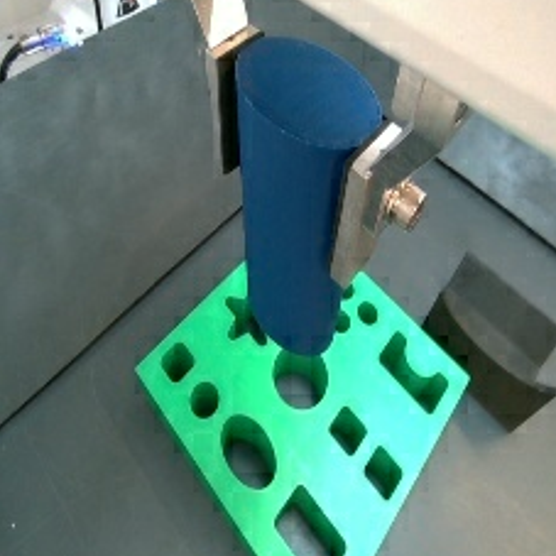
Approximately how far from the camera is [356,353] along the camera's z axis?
384mm

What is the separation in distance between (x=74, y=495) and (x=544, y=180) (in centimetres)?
70.2

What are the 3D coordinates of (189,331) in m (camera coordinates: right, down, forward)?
(-0.088, 0.040, 0.379)

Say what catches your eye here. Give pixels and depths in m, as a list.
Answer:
- green block (331, 483): 0.326 m

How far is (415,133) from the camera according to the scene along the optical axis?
10.8 cm

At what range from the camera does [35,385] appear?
38.0 centimetres

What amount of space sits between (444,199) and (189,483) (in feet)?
1.49

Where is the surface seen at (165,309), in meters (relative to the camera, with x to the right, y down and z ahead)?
(-0.133, 0.028, 0.447)

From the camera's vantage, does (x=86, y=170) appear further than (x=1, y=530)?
Yes

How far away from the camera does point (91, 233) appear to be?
0.41m

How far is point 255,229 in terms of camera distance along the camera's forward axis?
6.24 inches

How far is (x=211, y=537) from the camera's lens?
343mm

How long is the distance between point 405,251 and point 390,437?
8.94 inches

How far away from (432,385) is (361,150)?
1.050 ft

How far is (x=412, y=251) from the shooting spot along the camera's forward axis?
1.703 ft

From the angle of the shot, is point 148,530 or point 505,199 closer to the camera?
point 148,530

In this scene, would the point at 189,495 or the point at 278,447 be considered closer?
the point at 278,447

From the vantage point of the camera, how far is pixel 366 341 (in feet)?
1.28
